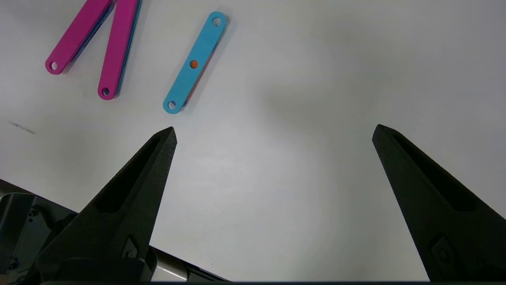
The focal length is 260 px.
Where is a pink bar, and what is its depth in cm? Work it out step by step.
Pixel: (87, 19)
Edges: (68, 27), (85, 39)
Apparent span = sqrt((85 - 68)**2 + (39 - 27)**2) = 21 px
Physical span ~ 2.3 cm
Distance = focal length * physical span / apparent span = 260 * 2.3 / 21 = 28.5 cm
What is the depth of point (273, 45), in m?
0.280
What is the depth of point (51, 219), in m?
0.415
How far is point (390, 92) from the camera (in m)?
0.277
